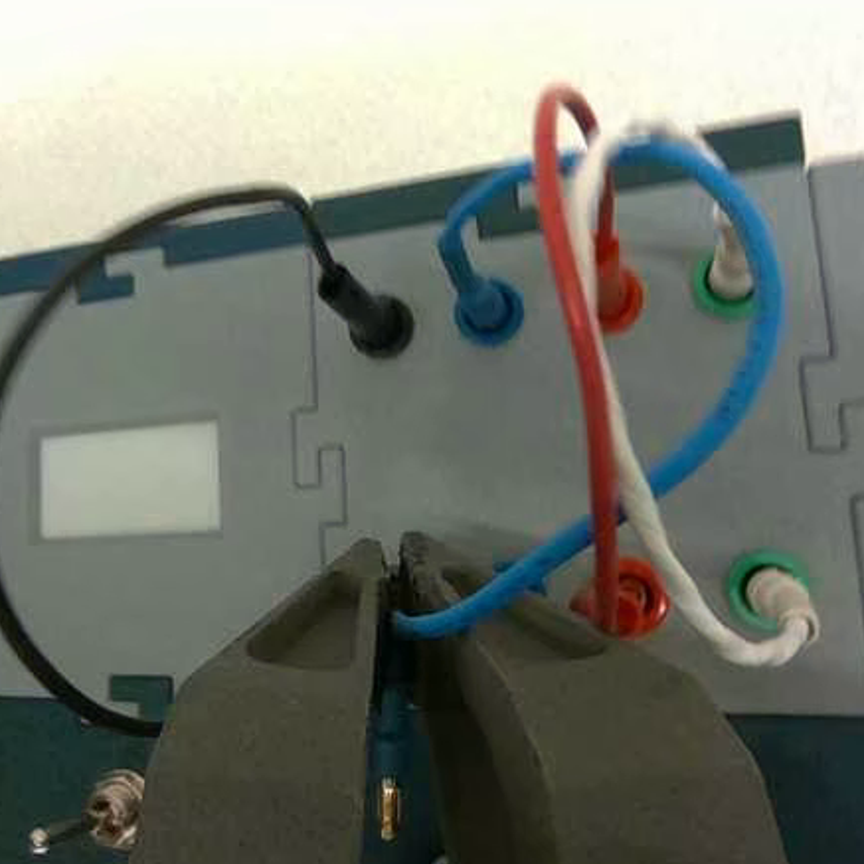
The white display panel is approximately 1.0 inches in width.
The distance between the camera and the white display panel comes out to 7.8 inches.
